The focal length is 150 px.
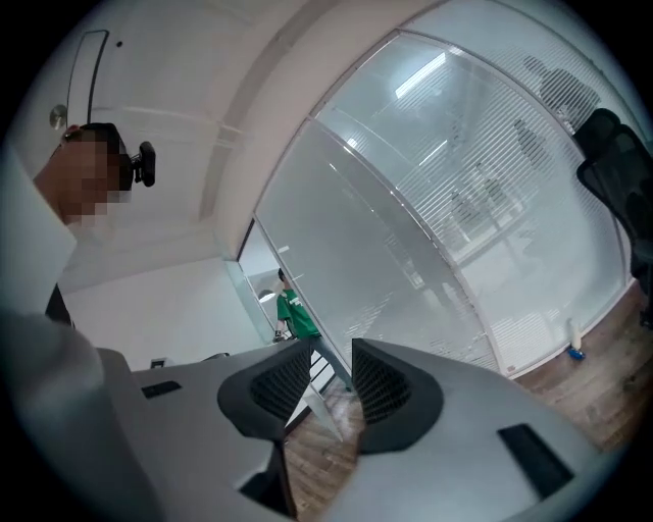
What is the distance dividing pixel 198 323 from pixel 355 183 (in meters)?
1.984

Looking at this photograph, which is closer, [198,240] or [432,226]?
[432,226]

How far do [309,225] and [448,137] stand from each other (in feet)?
3.153

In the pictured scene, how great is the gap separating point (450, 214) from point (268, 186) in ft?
4.440

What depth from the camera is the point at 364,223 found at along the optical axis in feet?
2.774

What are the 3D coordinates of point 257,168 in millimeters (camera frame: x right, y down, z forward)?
(-691, -877, 1263)

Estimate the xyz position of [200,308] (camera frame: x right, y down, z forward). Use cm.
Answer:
(-144.7, 53.5, 138.1)

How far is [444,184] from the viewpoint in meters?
0.563

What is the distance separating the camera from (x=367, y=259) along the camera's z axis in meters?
0.881

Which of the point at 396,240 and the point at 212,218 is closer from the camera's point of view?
the point at 396,240

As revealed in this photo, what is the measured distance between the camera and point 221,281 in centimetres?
168.6

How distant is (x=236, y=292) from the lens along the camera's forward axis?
1.725 m

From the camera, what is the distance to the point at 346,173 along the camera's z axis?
83.6 centimetres

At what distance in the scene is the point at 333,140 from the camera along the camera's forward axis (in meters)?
0.824

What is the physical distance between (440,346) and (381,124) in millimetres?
1271

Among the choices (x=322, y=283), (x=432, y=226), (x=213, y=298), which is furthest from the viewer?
(x=213, y=298)

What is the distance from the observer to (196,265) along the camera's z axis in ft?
5.213

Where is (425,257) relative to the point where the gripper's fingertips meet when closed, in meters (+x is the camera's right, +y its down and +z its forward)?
(0.478, -0.068, 0.581)

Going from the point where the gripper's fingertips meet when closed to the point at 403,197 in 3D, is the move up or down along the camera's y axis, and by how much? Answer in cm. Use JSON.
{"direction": "up", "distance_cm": 36.4}

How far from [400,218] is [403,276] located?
30.6cm

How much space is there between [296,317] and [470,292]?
4.563 feet

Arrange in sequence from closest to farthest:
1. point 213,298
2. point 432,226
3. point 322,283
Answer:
1. point 432,226
2. point 322,283
3. point 213,298

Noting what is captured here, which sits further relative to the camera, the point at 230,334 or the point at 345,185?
the point at 230,334

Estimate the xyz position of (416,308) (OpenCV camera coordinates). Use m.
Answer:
(0.474, 0.263, 0.760)

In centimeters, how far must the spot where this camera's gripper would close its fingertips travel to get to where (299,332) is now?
150.3

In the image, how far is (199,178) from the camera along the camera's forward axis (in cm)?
146.7

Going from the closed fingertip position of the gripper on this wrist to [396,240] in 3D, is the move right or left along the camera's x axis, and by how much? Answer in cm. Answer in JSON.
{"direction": "right", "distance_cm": 35.1}
